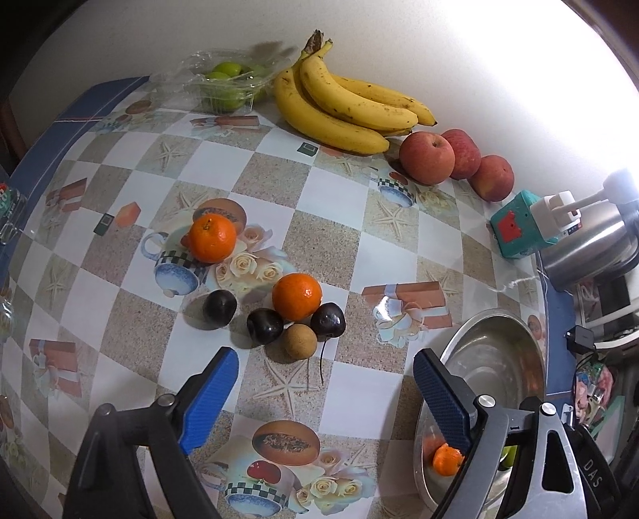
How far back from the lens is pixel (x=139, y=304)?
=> approx. 16.3 centimetres
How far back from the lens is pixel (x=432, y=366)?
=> approx. 9.3 centimetres
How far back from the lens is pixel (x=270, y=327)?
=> approx. 16.8 centimetres
